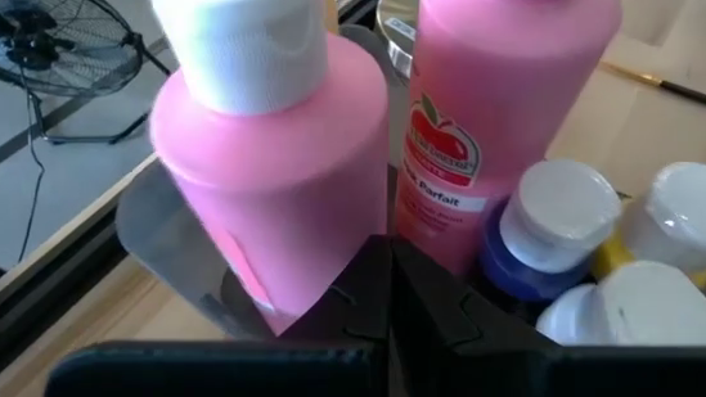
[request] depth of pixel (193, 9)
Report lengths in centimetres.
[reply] 6.3 centimetres.
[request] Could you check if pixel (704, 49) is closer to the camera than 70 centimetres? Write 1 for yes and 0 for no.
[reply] 1
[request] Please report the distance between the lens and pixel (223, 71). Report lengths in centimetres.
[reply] 7.3 centimetres.
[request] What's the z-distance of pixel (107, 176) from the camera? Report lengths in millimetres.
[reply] 1318 millimetres.
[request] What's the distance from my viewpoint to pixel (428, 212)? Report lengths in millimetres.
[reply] 153 millimetres.
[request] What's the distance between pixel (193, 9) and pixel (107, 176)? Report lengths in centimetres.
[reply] 146.8 centimetres.
